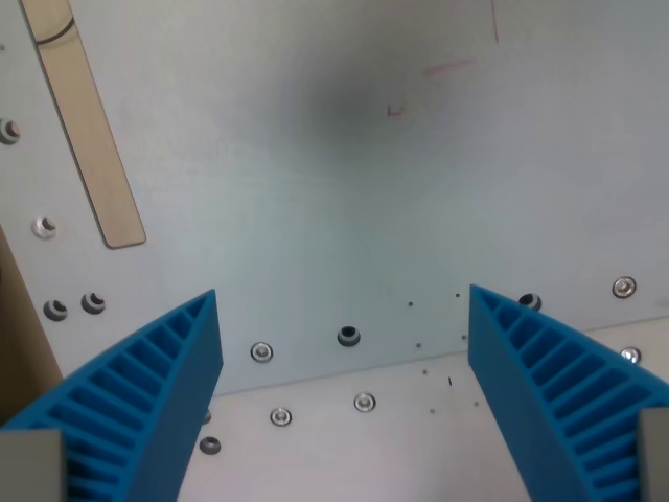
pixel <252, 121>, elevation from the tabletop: 0.0 centimetres
